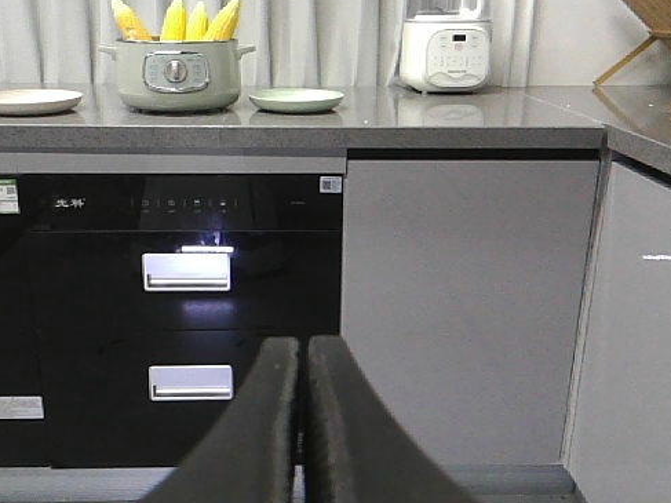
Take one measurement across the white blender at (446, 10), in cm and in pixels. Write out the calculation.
Real size ≈ 20.7 cm
Edge pixels: (407, 8), (490, 14)
Size in pixels = √((490 − 407)² + (14 − 8)²) = 83 px
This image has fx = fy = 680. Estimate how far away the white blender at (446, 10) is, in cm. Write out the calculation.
Depth = focal length × real size / size in pixels = 680 × 20.7 / 83 = 169.6 cm
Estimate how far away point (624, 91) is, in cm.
165.1
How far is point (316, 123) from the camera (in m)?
1.24
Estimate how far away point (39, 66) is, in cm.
179.0
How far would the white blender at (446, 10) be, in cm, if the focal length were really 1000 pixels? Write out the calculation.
Depth = focal length × real size / size in pixels = 1000 × 20.7 / 83 = 249.4 cm
